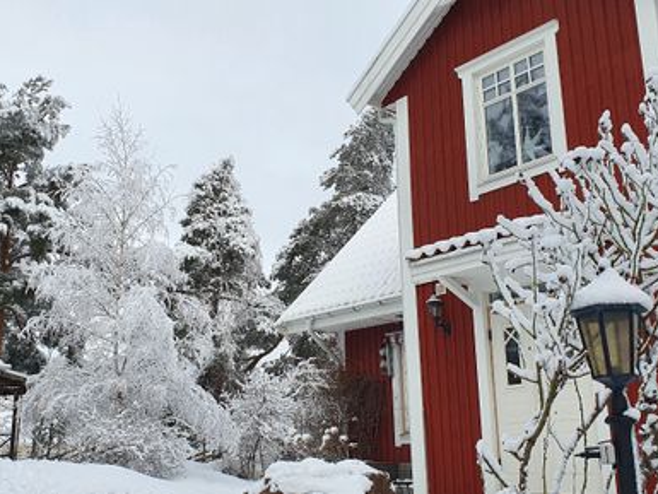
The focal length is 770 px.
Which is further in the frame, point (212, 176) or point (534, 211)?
point (212, 176)

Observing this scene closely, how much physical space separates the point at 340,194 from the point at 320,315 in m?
15.8

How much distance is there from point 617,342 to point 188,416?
13.0 meters

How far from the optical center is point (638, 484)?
326 centimetres

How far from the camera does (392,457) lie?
9.48 m

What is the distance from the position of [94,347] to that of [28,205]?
19.3ft

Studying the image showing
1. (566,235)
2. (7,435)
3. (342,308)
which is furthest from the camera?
(7,435)

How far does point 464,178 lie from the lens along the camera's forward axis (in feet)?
24.5

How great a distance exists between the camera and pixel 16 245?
66.1ft

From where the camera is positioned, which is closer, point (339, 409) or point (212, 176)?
point (339, 409)

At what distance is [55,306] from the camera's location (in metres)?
15.1

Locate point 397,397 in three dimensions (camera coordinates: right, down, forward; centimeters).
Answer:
(82, 183, 949)

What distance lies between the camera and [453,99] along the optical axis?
785 cm

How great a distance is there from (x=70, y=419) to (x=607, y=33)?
11.8m

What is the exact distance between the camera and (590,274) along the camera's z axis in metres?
3.85

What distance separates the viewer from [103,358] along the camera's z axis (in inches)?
596

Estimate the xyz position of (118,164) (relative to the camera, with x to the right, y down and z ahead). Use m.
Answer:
(-4.59, -1.80, 16.43)

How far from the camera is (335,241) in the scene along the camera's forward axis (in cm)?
2491

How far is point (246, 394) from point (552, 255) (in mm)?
15324

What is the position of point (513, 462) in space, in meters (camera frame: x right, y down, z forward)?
(1.60, 1.88, 6.89)

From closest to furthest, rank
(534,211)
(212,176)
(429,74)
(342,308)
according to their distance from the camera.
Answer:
(534,211)
(429,74)
(342,308)
(212,176)

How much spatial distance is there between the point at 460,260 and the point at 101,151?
38.0ft

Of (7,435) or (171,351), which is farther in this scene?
(7,435)
